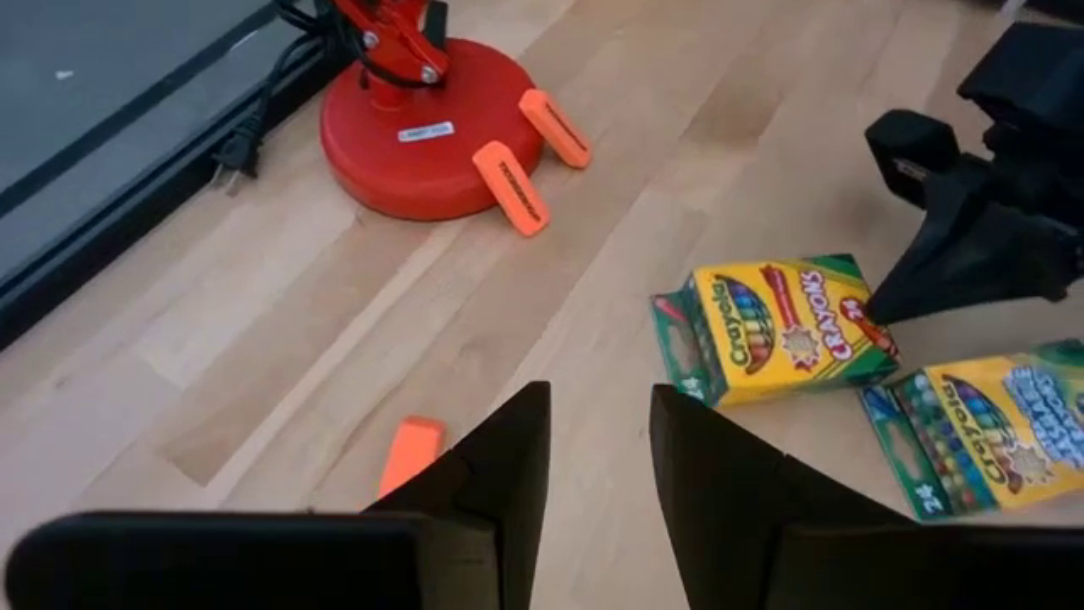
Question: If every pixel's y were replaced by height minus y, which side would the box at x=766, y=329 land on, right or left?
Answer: right

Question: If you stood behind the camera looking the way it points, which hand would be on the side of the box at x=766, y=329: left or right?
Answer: right

